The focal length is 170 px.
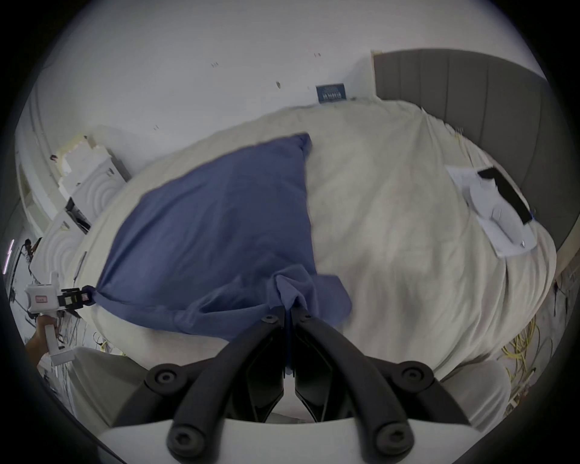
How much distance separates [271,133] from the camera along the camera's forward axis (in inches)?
20.51

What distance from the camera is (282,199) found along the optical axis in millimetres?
262

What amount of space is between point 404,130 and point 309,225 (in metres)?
0.39

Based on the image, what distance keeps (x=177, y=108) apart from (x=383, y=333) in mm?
1498

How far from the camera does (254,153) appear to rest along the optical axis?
1.222ft

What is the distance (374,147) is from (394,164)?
2.93 inches

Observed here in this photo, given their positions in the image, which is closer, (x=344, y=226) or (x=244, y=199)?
(x=344, y=226)

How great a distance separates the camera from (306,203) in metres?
0.25

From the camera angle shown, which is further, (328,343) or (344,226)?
(344,226)

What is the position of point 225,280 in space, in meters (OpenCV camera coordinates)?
(-0.079, 0.059, 0.196)

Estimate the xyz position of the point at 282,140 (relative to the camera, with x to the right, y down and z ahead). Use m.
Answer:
(-0.019, -0.218, 0.371)

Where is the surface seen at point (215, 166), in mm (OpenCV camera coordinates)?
(-204, -179, 417)

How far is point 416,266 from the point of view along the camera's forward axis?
15.5 cm

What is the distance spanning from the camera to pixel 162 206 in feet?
1.21

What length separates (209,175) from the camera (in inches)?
15.70

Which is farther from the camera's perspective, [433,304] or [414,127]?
[414,127]

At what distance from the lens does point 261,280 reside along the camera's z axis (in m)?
0.18

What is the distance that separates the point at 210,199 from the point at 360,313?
323mm

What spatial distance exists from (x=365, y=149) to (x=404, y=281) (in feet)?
0.92

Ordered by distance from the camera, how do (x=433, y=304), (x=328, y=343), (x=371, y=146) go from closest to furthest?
(x=328, y=343) < (x=433, y=304) < (x=371, y=146)

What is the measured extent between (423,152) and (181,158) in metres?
0.96

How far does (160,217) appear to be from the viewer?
1.152 ft

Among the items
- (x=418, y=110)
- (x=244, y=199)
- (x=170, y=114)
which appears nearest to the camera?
(x=244, y=199)
